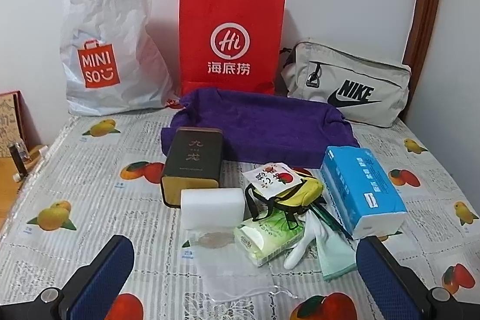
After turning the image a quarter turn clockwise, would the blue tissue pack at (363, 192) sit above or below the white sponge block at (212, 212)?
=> below
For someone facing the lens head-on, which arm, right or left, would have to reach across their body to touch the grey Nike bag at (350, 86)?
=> right
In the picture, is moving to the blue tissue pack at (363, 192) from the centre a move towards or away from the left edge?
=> away from
